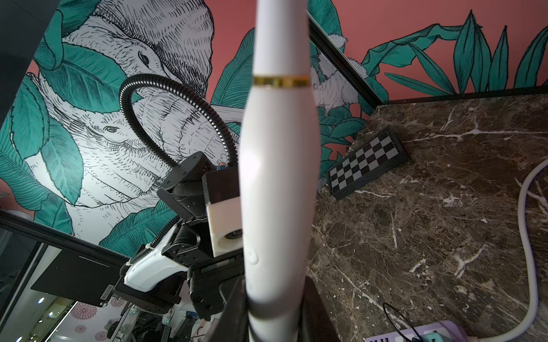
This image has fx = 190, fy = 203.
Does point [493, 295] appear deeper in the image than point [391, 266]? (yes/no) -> No.
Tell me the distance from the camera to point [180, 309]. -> 3.0 inches.
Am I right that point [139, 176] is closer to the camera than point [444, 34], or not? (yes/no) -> No.
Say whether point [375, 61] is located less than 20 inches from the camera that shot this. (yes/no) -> No.
